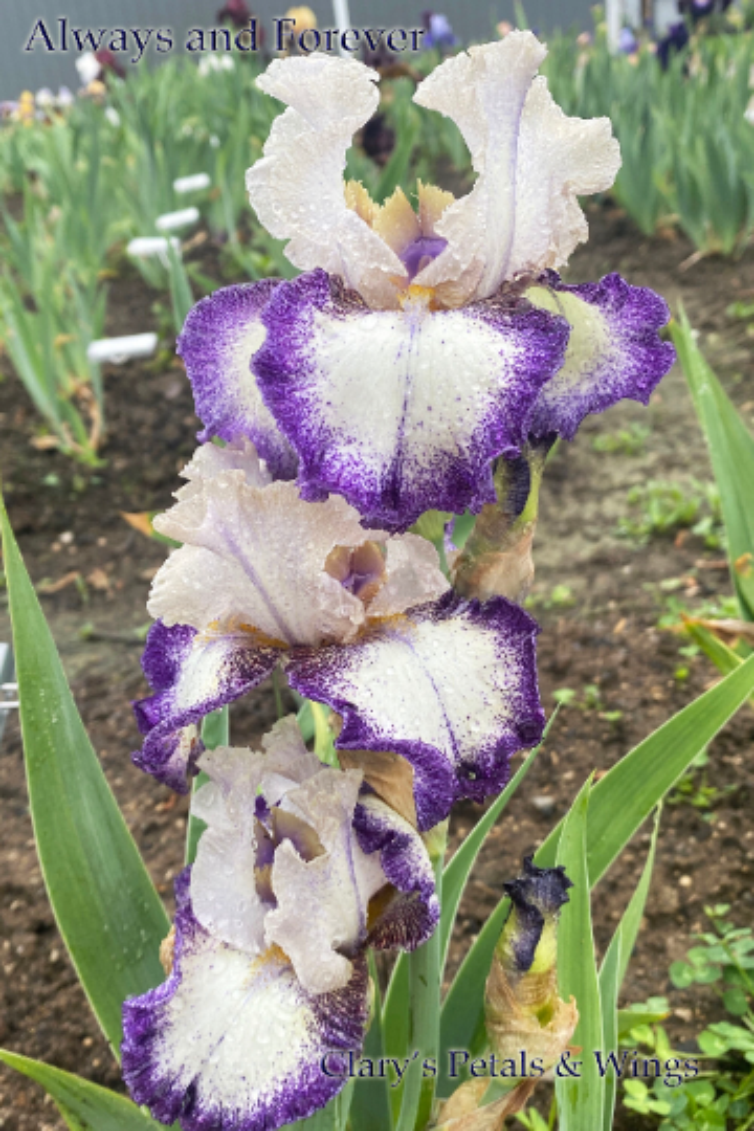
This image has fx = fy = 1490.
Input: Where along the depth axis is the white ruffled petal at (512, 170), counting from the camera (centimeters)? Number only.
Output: 44.0
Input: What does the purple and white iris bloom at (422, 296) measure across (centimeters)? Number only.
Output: 14.9
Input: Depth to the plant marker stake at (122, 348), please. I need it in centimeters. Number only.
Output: 155.5
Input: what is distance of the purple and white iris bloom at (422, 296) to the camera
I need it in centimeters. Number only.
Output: 44.1
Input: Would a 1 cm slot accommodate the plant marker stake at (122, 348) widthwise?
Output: nope
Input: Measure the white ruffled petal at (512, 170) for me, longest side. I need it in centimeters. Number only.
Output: 7.8
